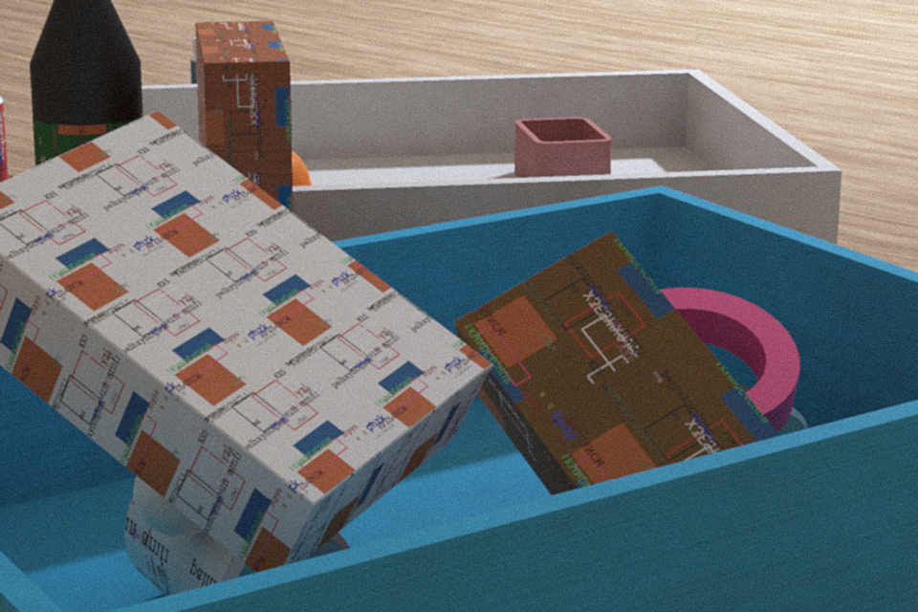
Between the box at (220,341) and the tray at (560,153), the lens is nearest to the box.
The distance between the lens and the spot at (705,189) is 1.59 m.
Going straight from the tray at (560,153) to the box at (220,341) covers 0.89 m.
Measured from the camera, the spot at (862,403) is 1.23 m away.
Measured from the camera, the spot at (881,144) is 2.01 m away.
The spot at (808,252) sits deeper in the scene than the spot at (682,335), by 0.23 m.
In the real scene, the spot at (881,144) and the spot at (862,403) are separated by 0.83 m, point to point.
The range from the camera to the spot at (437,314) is 1.28 m.
